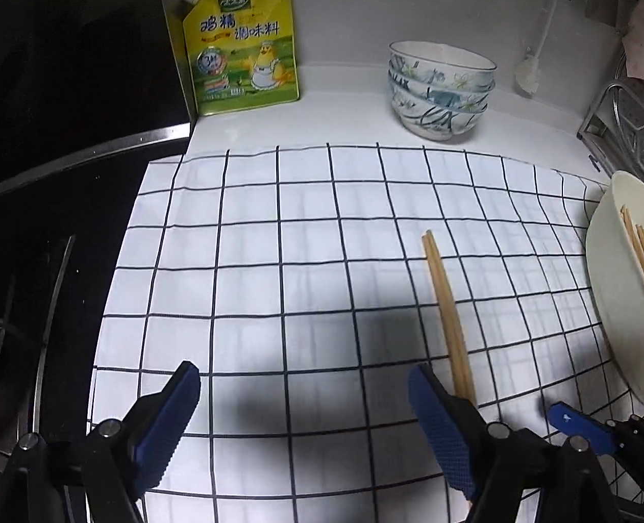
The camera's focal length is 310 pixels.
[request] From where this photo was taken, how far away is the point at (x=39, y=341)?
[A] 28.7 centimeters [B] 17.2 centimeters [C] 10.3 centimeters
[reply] [B]
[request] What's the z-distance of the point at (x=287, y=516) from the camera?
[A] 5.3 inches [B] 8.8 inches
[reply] [A]
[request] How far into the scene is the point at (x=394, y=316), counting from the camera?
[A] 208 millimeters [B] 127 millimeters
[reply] [A]
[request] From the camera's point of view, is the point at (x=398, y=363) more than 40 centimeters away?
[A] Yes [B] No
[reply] [B]
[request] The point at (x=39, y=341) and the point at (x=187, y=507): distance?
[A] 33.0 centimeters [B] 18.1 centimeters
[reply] [B]
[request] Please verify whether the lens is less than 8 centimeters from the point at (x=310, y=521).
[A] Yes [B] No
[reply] [B]
